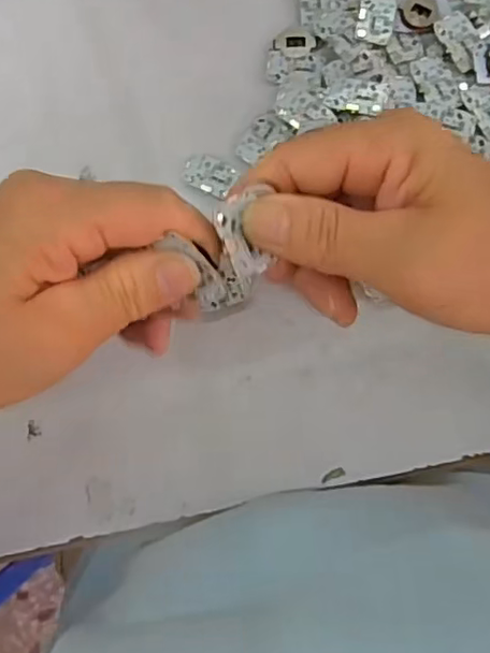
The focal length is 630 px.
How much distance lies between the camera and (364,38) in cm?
30.8

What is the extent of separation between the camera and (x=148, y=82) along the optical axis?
32.0 cm

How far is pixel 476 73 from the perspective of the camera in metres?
0.31

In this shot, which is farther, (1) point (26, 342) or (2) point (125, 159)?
(2) point (125, 159)

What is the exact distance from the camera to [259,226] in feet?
0.69

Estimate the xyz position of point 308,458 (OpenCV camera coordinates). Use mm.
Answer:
(31, 64, 341)

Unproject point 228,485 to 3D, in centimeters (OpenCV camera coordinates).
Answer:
(-1.0, 7.8, 34.0)

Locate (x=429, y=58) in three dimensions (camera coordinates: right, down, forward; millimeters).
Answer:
(94, -136, 313)

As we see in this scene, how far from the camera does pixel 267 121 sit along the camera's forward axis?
31.9cm

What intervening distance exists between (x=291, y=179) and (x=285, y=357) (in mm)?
139

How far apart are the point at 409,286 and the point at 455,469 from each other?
6.70 inches

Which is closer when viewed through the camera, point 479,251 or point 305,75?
point 479,251

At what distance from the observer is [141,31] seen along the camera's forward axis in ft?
1.04

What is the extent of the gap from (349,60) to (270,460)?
0.21 m

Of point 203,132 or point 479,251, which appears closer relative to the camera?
point 479,251

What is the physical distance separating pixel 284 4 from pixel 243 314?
0.17m

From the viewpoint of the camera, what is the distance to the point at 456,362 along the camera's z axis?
332 mm

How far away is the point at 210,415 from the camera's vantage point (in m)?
0.34

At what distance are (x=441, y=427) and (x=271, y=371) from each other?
0.284 feet

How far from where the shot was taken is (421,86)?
31.1 centimetres

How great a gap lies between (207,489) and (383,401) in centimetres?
9.9
